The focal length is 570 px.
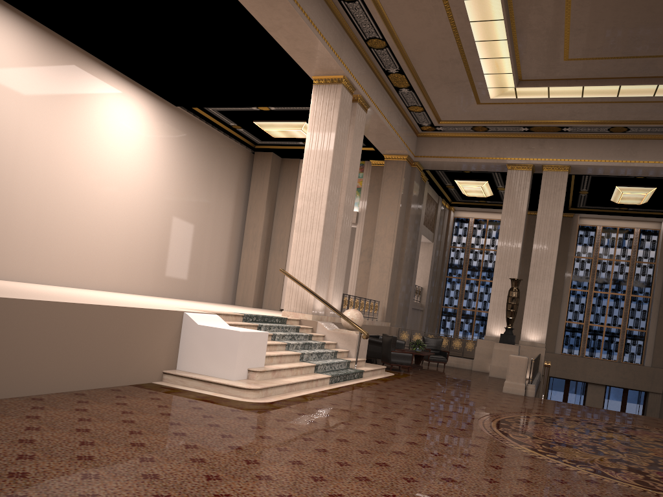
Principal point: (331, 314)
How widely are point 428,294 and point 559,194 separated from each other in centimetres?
754

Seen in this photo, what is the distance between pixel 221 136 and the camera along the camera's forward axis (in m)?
18.2

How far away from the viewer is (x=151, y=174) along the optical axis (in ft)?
50.7

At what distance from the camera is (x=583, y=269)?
915 inches

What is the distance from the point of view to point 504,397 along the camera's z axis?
11.2m

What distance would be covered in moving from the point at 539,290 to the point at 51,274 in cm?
1309

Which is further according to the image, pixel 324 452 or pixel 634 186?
pixel 634 186

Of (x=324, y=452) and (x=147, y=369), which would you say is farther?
(x=147, y=369)

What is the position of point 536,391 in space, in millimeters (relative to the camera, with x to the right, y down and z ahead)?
(4684, 1781, 13039)

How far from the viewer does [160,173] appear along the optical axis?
15772 millimetres

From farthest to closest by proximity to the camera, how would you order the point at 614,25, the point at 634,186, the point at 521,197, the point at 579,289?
the point at 579,289 > the point at 634,186 > the point at 521,197 > the point at 614,25

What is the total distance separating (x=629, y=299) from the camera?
22566mm

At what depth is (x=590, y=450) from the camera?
6860 millimetres

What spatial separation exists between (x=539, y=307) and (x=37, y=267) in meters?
13.3

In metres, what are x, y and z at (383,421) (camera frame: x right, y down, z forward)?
(0.63, 1.30, 6.89)

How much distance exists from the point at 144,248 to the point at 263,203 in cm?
528

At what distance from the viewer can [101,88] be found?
1352 cm

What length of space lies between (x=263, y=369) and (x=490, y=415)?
347 centimetres

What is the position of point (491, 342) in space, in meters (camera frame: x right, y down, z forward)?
(4.77, 0.84, 17.06)

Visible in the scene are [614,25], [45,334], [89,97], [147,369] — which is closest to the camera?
[45,334]

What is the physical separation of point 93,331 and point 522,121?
1396cm

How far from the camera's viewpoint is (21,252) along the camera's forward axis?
12.1 meters

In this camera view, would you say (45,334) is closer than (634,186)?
Yes
